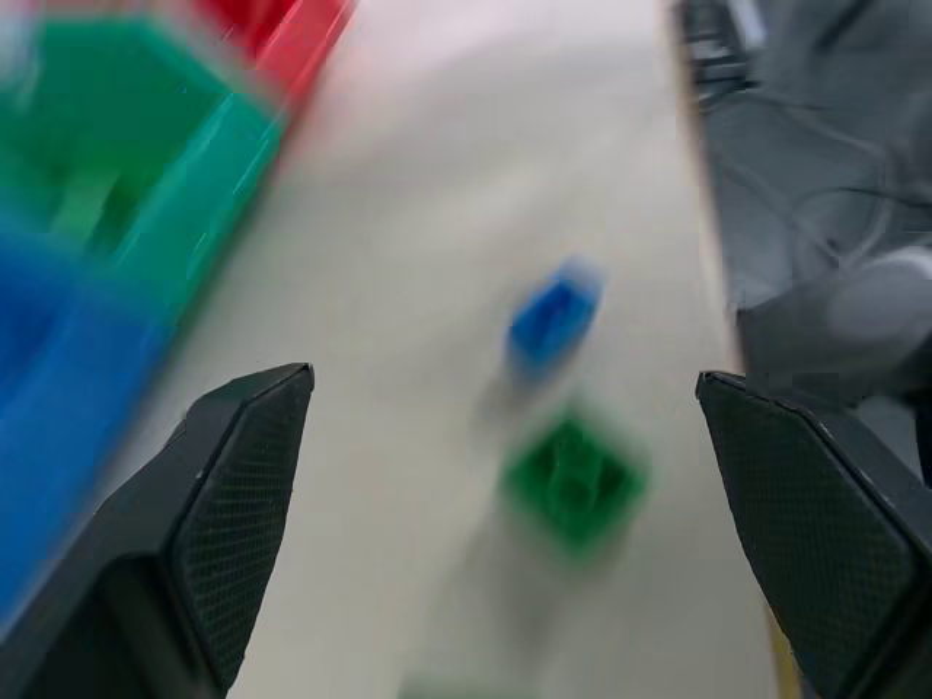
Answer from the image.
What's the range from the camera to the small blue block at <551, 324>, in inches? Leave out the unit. 7.9
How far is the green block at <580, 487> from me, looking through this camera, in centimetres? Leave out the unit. 16.4
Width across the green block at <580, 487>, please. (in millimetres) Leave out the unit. 34
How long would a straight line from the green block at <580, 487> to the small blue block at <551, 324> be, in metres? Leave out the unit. 0.062
